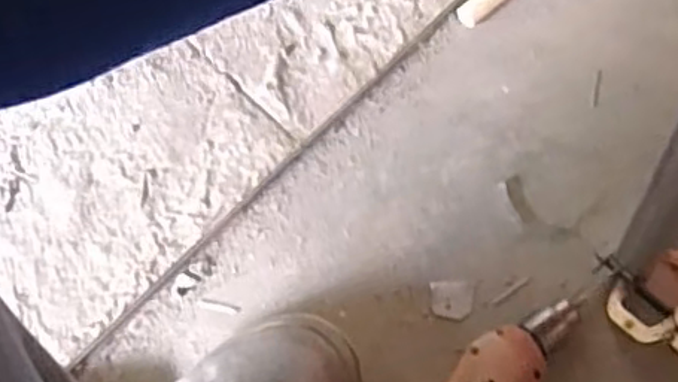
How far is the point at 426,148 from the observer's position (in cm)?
74.5

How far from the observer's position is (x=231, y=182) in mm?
735

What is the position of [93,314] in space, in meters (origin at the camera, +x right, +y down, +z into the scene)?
(-0.199, 0.100, 0.710)

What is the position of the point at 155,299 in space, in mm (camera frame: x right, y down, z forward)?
(-152, 89, 724)

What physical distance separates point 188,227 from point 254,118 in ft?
0.361

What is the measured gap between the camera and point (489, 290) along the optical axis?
0.692 metres

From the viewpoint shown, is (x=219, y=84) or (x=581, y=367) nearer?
(x=581, y=367)

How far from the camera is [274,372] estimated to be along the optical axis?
632 millimetres

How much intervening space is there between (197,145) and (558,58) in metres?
0.327

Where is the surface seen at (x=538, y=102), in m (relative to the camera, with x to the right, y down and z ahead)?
(0.175, -0.078, 0.749)

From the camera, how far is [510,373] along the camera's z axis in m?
0.617

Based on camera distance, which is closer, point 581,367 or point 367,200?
point 581,367

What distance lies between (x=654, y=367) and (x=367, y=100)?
0.323 metres

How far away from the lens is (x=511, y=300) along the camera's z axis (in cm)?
68.6

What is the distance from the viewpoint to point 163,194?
0.740 meters

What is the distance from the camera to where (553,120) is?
0.740m

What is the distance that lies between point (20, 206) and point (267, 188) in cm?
21.5

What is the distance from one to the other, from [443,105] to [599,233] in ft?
0.572

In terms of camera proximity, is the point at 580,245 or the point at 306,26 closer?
the point at 580,245

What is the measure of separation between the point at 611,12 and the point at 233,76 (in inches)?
13.62

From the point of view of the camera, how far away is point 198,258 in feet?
2.395
